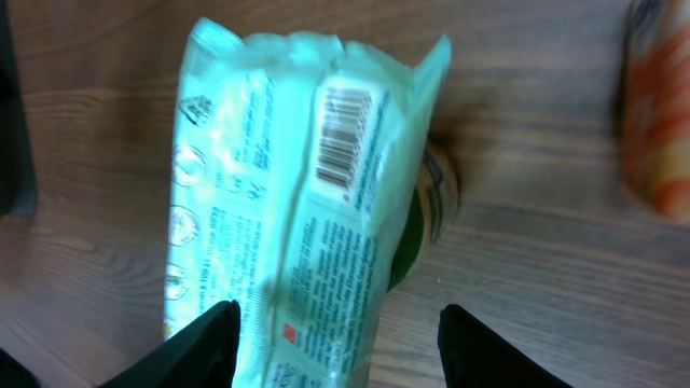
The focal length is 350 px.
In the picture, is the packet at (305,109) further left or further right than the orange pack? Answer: left
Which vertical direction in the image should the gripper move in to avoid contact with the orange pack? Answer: down
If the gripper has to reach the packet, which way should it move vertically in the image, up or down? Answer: up
